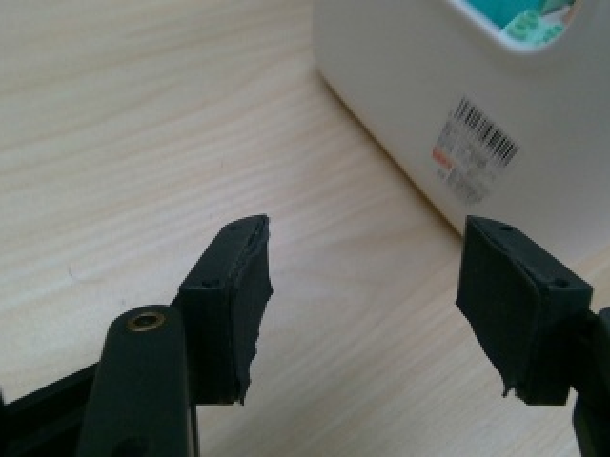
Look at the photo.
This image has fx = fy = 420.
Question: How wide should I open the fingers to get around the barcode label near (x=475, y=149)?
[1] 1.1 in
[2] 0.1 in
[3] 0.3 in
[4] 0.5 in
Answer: 1

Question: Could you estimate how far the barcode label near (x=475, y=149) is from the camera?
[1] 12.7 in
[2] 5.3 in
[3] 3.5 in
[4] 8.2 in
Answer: 2

